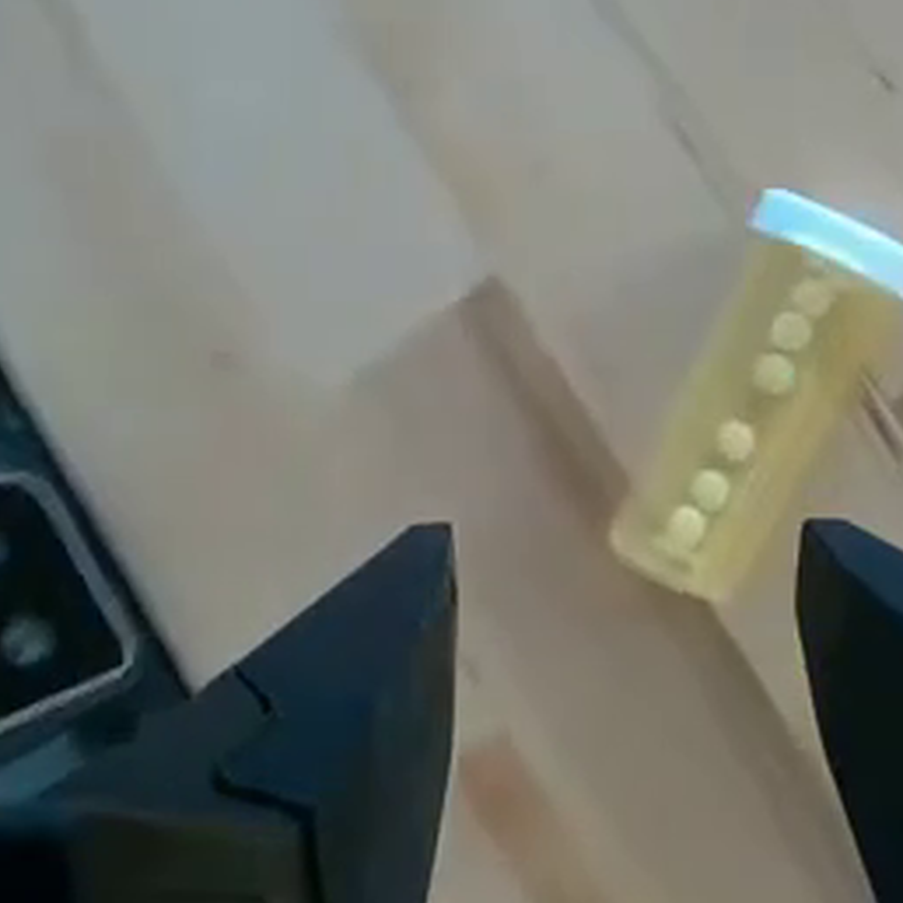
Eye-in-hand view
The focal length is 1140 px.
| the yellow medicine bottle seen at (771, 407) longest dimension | 7 centimeters. |
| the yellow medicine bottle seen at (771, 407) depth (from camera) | 19 centimeters. |
